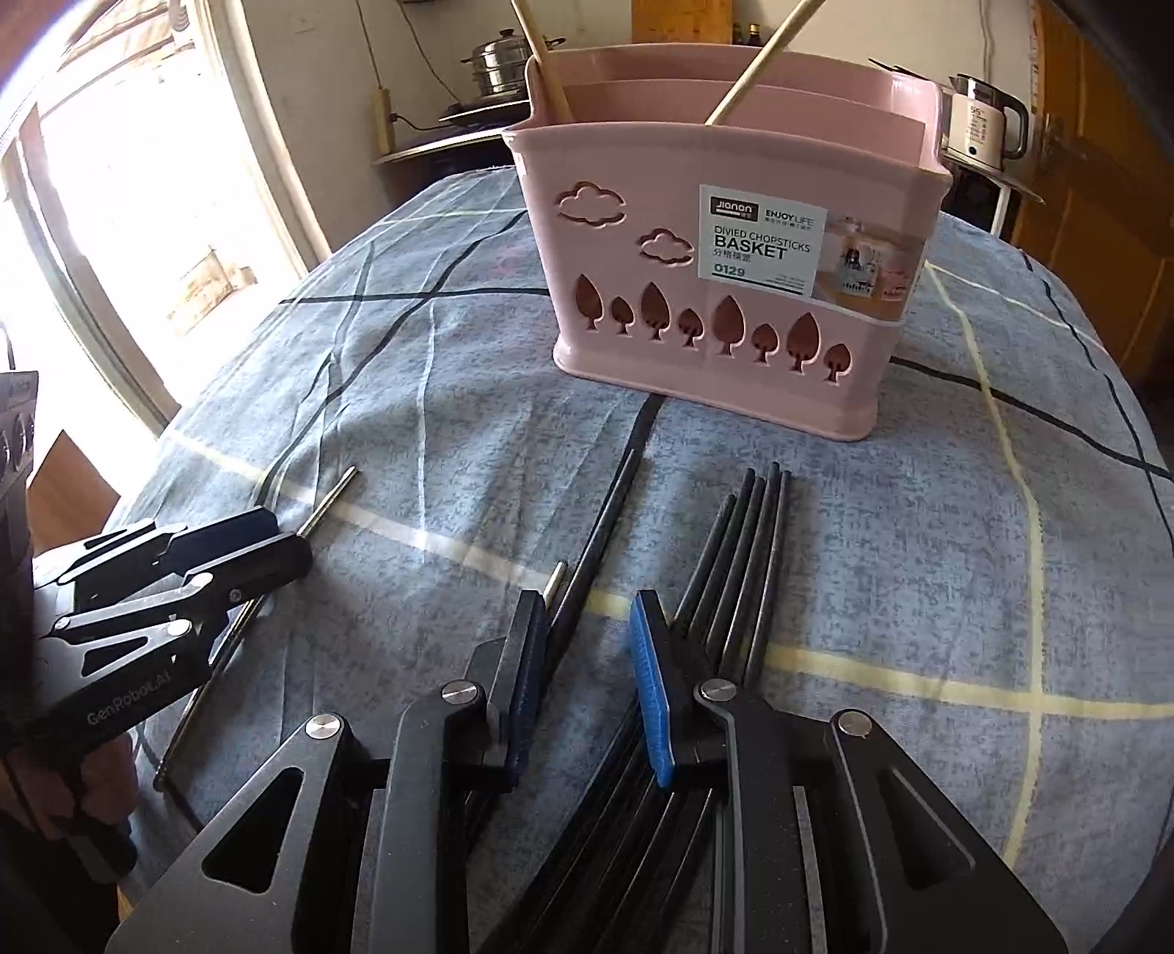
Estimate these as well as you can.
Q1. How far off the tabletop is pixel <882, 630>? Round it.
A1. ~0 cm

